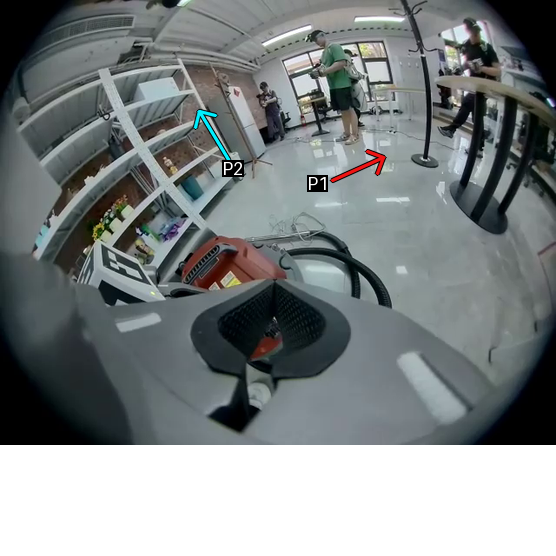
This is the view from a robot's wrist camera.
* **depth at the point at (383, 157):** 4 ft
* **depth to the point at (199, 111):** 6 ft
